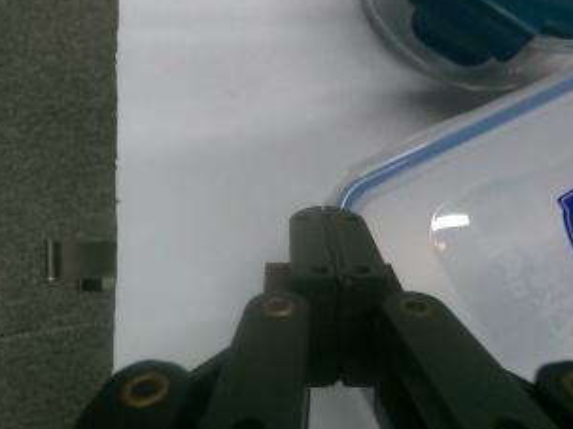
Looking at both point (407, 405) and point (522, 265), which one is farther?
point (522, 265)

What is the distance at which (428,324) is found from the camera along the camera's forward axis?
0.223ft

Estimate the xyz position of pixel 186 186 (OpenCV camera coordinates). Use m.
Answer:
(-0.045, -0.013, 0.185)

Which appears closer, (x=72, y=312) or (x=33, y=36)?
(x=72, y=312)

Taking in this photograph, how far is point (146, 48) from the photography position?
20.0 cm

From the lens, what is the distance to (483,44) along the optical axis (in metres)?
0.166

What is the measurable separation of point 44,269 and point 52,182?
18.1 cm

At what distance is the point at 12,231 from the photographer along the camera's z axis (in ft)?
2.644

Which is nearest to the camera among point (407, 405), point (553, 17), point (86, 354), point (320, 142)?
point (407, 405)

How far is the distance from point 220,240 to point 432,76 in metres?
0.145

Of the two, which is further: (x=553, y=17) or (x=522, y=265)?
(x=553, y=17)

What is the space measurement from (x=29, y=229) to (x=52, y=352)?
0.246 metres

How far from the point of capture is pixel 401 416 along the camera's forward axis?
0.067 metres

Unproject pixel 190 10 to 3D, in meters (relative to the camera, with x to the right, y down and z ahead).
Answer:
(-0.050, -0.105, 0.210)

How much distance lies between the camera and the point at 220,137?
194 mm

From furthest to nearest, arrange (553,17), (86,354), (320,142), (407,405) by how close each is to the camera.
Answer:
1. (86,354)
2. (320,142)
3. (553,17)
4. (407,405)

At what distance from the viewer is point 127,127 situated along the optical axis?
7.39 inches

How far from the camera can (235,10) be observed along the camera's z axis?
21.4cm

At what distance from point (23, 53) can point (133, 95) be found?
3.059 feet

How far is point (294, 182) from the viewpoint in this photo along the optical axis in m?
0.195

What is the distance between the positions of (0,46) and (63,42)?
0.128 m

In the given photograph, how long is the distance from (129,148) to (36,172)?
79.8 cm

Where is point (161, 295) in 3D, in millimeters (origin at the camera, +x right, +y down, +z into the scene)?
(-52, 34, 172)
